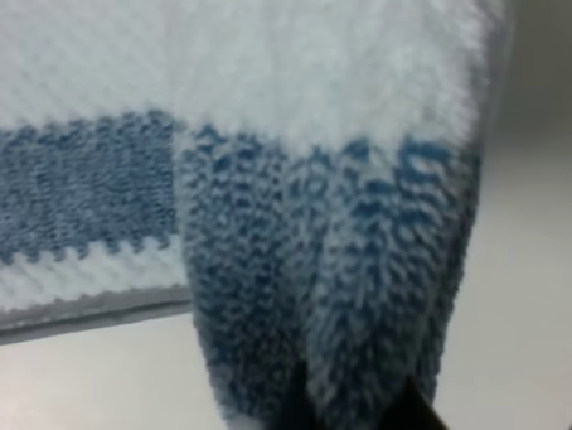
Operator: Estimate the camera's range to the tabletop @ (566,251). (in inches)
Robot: 9.9 inches
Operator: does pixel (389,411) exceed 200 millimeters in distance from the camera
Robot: no
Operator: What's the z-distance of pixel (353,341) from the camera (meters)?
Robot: 0.108 meters
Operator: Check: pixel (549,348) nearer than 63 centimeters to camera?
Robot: yes
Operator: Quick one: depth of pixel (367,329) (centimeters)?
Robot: 10.9 centimeters
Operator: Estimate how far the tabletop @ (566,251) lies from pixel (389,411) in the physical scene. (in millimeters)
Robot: 170 millimeters
